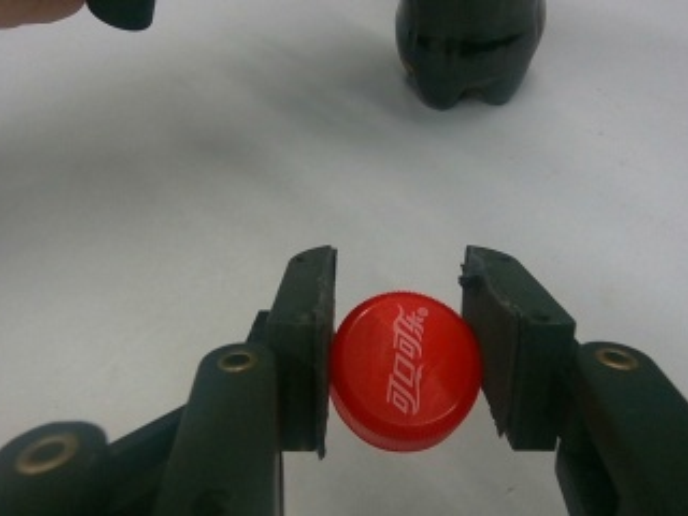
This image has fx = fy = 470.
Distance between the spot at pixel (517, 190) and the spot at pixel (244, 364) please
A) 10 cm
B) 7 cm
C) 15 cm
C

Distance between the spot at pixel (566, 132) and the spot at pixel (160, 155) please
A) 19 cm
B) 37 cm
A

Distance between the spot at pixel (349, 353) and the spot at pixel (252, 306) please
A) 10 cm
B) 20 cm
A

